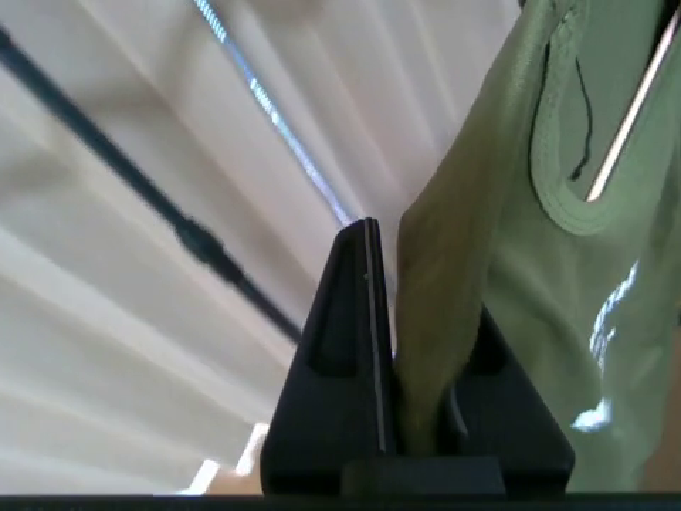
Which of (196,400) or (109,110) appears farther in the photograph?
(196,400)

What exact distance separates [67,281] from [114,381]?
279mm

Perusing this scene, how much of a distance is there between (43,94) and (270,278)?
1.797 ft

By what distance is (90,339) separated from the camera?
805 mm

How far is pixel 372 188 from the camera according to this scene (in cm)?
80.3

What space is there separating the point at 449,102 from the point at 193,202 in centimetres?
44.4

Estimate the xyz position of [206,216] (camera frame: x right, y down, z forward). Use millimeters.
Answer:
(-207, -61, 721)

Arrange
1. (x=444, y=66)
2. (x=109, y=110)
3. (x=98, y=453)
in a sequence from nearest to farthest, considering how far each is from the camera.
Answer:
1. (x=109, y=110)
2. (x=444, y=66)
3. (x=98, y=453)

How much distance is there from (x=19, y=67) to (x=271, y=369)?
84.5cm

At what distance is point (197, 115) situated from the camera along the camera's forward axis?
2.067 ft

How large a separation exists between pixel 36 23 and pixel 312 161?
14.05 inches

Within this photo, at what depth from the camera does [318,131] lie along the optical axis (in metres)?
0.676

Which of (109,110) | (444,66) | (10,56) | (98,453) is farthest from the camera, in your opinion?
(98,453)

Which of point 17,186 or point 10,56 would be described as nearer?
point 10,56

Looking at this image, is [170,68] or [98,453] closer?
[170,68]

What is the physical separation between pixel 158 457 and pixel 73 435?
229 mm

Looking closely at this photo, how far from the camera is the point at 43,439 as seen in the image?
88.9cm

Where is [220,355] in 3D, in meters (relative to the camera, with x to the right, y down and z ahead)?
(-0.240, 0.199, 0.936)

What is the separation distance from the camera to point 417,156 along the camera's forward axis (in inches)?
32.27

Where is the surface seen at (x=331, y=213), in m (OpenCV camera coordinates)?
(-0.016, -0.070, 0.767)

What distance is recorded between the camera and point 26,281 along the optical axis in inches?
26.45

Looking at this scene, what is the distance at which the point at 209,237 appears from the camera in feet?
1.585

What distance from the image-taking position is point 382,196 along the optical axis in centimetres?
82.7
